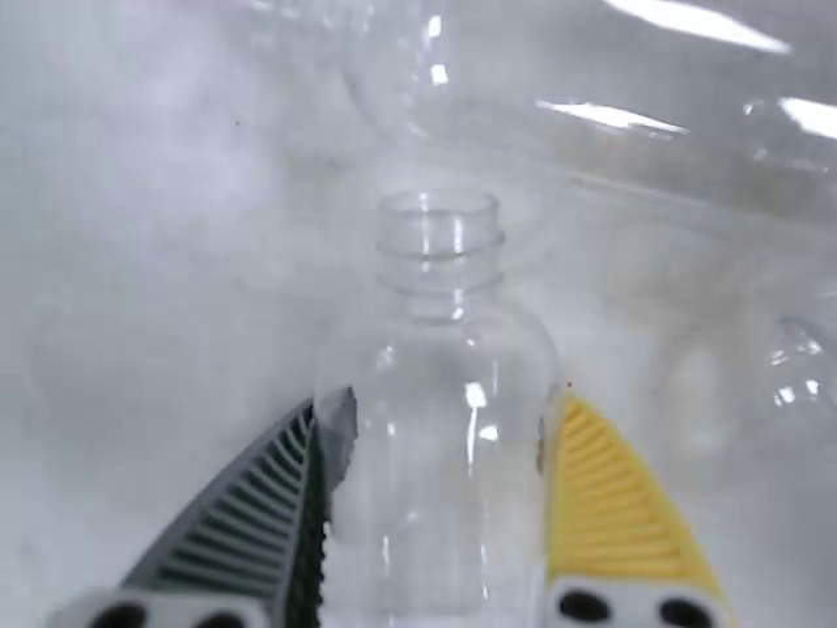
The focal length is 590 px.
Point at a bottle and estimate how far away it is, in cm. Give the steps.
Pixel: (446, 365)
Edges: (315, 408), (547, 408)
Apparent size = 547 − 315 = 232 px
Physical size ≈ 5.4 cm
Distance = focal length × physical size ÷ apparent size = 590 × 5.4 ÷ 232 = 13.7 cm
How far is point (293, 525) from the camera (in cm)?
9.7
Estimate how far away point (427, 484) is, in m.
0.138
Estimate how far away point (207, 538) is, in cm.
9.2
